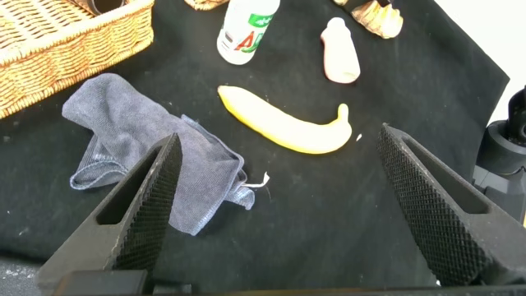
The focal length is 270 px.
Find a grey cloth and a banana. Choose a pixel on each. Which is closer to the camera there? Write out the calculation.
Grey cloth: pixel (128, 120), depth ≈ 24.2 cm
Banana: pixel (309, 138), depth ≈ 31.6 cm
Compare the depths: 24.2 < 31.6
Closer: grey cloth
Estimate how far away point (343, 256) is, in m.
0.303
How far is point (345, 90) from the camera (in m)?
0.412
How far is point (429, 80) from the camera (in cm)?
49.6
